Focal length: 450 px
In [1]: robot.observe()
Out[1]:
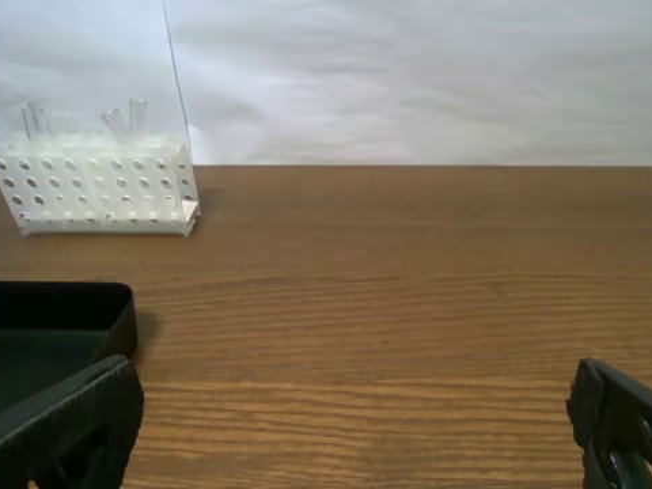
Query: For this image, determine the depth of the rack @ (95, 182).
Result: Approximately 44.8 cm.
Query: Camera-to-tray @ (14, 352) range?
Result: Somewhere near 34.1 cm.
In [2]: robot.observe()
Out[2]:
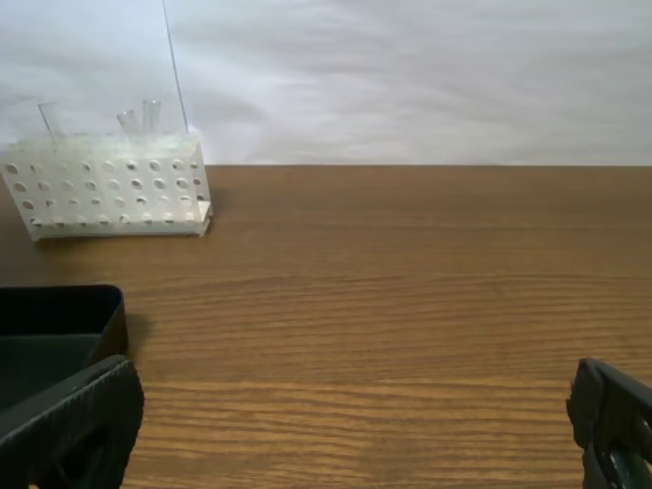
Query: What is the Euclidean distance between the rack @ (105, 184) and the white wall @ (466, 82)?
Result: That's roughly 43.7 cm.
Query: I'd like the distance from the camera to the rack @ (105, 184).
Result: It's 44.9 cm away.
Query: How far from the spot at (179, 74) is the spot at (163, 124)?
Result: About 7.3 cm.
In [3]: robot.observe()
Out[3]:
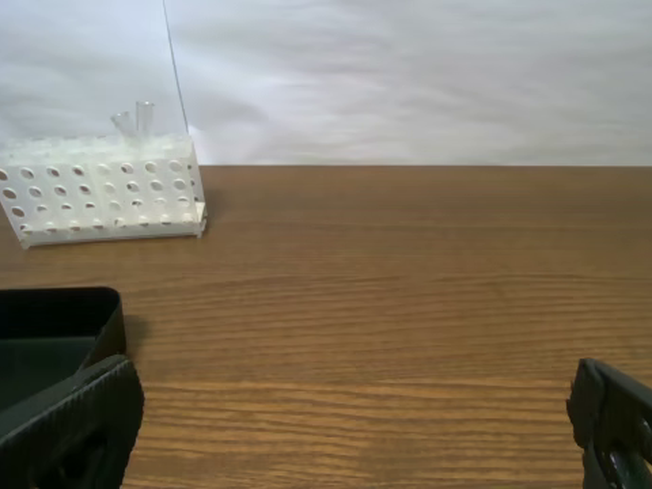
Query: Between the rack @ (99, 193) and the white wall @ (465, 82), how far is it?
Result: My estimate is 44.4 cm.
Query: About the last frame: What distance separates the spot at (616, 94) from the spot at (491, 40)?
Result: Roughly 18.8 cm in a straight line.
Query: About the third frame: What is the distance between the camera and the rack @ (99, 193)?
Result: Estimated at 45.4 cm.
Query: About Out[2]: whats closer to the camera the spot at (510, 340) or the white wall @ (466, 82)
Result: Going with the spot at (510, 340).
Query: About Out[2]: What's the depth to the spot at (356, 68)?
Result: 55.9 cm from the camera.
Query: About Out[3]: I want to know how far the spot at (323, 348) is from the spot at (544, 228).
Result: I get 29.4 cm.
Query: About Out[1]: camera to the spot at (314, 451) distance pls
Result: Roughly 26.6 cm.
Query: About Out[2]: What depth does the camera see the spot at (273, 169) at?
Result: Maybe 62.2 cm.
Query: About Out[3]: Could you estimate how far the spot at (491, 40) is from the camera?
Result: I'd say 53.0 cm.
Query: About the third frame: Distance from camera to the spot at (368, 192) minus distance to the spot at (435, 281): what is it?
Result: 15.9 cm, approximately.
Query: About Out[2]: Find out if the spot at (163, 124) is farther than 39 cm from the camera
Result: Yes.
